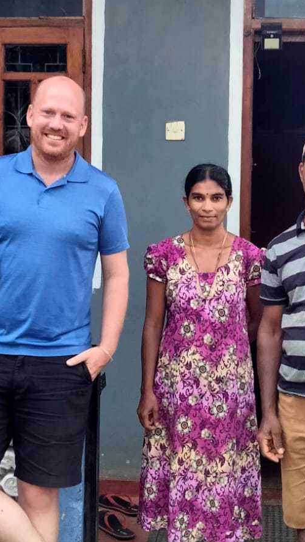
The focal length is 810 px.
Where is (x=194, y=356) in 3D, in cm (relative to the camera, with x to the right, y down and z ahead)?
(15, 30, 282)

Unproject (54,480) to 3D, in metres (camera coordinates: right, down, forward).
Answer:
(-0.30, 0.64, 2.52)

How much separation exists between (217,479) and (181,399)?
0.31m

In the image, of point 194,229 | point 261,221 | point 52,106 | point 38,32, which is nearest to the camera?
point 52,106

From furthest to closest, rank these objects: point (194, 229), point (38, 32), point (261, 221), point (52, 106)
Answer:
point (261, 221), point (38, 32), point (194, 229), point (52, 106)

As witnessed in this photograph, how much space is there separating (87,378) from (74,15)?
250cm

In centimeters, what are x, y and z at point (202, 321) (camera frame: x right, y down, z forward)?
(17, 17, 280)

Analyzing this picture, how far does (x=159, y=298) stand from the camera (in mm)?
2872

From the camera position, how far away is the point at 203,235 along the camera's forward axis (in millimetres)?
2840

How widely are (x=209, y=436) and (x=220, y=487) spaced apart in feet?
0.60

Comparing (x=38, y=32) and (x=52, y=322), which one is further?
(x=38, y=32)

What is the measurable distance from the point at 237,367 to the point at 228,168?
1661 mm

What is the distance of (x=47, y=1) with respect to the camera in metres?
4.35

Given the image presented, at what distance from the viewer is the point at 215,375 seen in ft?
9.24

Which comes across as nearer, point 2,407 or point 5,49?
point 2,407

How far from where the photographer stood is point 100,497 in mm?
4133

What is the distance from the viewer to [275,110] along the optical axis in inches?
270

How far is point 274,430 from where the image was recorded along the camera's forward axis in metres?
2.66

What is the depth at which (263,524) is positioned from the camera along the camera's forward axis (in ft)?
12.6

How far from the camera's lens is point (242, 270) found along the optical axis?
285 cm

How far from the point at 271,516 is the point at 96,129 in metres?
2.16

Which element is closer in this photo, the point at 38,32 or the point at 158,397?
the point at 158,397

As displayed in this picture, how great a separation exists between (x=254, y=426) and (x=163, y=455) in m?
0.34
